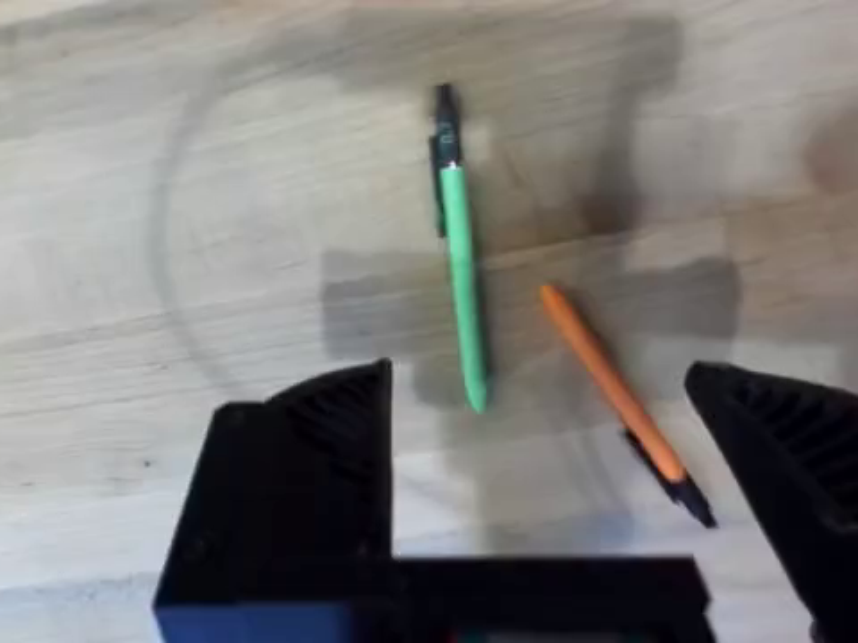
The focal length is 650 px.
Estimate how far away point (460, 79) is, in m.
0.277
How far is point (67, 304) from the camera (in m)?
0.314
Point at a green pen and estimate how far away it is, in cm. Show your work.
Location: (445, 150)
Opposite edges: (439, 86), (475, 410)
Span in pixels = sqrt((475 - 439)^2 + (410 - 86)^2) = 326 px
True span: about 14.6 cm
Depth = focal length * true span / span in pixels = 650 * 14.6 / 326 = 29.1 cm
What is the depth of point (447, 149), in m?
0.275
